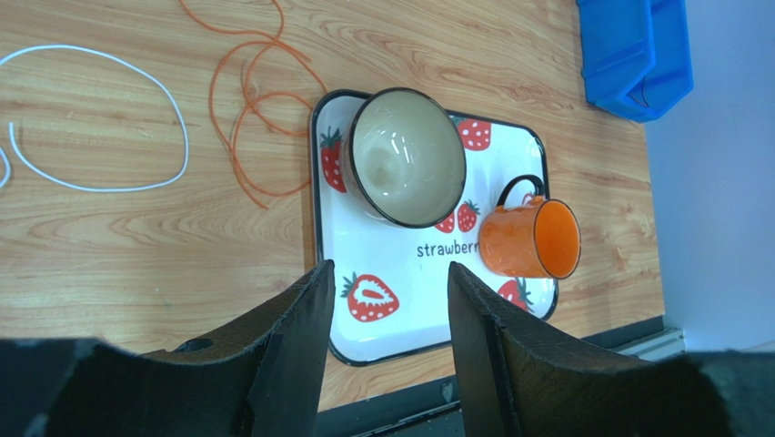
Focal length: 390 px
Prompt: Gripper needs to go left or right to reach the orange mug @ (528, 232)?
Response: Right

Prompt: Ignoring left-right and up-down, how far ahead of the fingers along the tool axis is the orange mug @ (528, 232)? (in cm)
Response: 17.9 cm

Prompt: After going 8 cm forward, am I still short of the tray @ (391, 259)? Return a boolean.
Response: True

